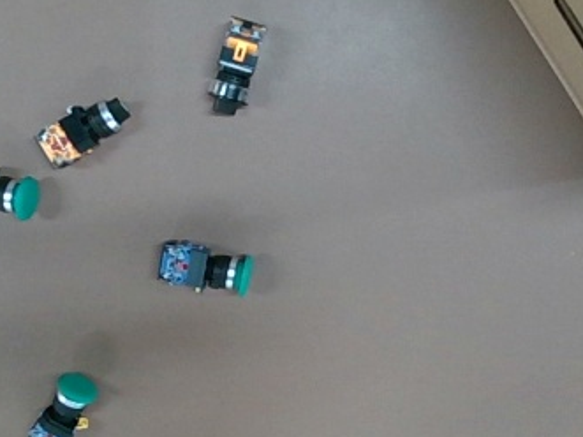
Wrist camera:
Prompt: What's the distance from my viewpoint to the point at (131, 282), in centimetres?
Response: 61.5 centimetres.

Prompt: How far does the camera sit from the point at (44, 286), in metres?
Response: 0.614 metres.

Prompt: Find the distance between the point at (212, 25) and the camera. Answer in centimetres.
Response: 58.2 centimetres.

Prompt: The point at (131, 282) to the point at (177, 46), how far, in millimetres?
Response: 213 millimetres.

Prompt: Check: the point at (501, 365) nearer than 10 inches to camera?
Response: Nope.

